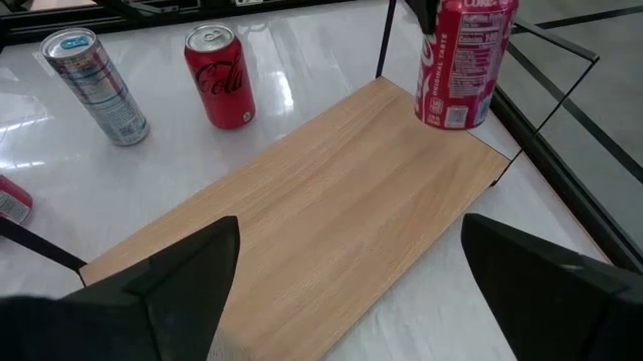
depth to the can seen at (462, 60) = 10.3 inches
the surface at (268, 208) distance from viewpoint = 13.0 inches
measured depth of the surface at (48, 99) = 19.4 inches
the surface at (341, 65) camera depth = 21.2 inches
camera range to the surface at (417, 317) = 12.3 inches
